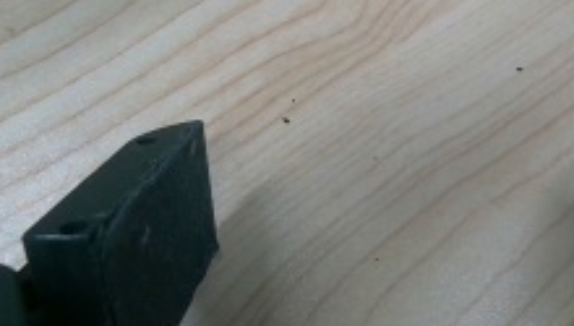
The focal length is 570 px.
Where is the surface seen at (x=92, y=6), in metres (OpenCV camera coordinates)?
(-0.042, -0.035, 0.135)

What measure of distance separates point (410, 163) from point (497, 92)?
2.5 cm

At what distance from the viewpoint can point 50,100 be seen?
0.412 ft

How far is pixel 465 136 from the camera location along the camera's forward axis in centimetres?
11.0

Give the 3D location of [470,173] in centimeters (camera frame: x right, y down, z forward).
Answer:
(3.6, 0.2, 10.6)

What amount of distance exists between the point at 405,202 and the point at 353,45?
3.8 cm

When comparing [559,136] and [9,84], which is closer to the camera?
[559,136]

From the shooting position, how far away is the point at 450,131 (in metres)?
0.111

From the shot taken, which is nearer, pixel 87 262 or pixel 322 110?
pixel 87 262

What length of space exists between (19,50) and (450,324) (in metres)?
0.106

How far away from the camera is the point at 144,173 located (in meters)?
0.079

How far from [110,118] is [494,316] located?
0.084 m

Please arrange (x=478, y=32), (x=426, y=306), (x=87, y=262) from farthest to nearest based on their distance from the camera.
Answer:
(x=478, y=32), (x=426, y=306), (x=87, y=262)

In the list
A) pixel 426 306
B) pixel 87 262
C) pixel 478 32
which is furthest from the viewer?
pixel 478 32

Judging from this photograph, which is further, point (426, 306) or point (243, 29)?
point (243, 29)

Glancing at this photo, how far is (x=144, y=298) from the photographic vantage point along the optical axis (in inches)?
3.00

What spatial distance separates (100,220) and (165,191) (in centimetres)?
1.4

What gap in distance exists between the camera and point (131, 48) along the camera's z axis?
0.129 metres

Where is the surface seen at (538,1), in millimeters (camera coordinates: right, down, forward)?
(57, -37, 122)

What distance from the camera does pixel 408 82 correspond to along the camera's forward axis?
11.7 centimetres

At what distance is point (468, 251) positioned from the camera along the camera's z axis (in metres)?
0.100

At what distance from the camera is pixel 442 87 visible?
115mm

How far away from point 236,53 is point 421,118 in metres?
0.042
